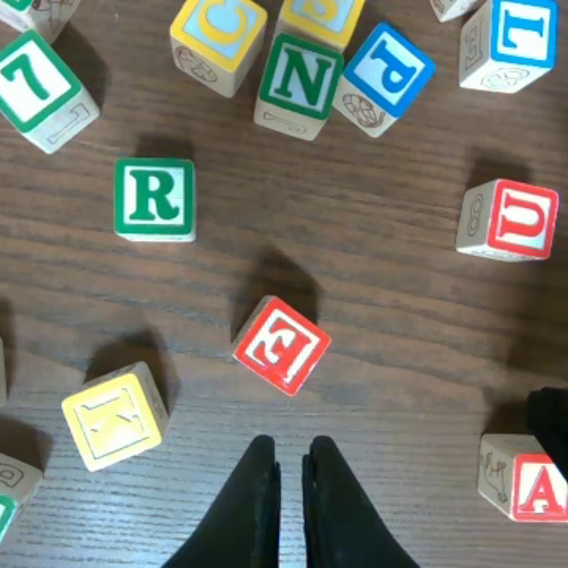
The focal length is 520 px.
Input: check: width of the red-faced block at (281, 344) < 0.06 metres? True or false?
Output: true
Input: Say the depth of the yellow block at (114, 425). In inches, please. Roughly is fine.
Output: The yellow block at (114, 425) sits about 8 inches away.
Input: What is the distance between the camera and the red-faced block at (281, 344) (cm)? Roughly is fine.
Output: The red-faced block at (281, 344) sits about 20 centimetres away.
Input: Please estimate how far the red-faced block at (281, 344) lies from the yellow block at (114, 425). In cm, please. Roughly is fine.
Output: Close to 7 centimetres.
